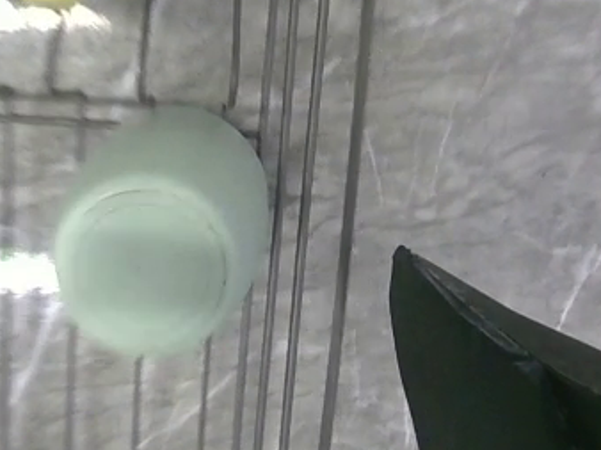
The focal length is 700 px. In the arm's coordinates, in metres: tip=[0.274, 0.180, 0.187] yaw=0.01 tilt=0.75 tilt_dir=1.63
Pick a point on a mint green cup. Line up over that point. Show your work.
Mint green cup: pixel (164, 223)
Spot straight below the gripper: (200, 232)
Error right in the image ≈ -0.009 m
Error up in the image ≈ 0.002 m
Image right, in the arm's axes = (cos(yaw), sin(yaw)) = (cos(0.01), sin(0.01)) = (1.000, 0.010)
Image up, in the arm's axes = (-sin(yaw), cos(yaw)) = (-0.010, 1.000)
Move = error right × image right + error up × image up = -0.009 × (1.000, 0.010) + 0.002 × (-0.010, 1.000) = (-0.009, 0.002) m
Goal = tip + move = (0.274, 0.180) + (-0.009, 0.002) = (0.265, 0.182) m
Length of the move = √((-0.009)² + 0.002²) = 0.009 m
Lined up before the move (within 0.02 m)? 0.009 < 0.02, so yes
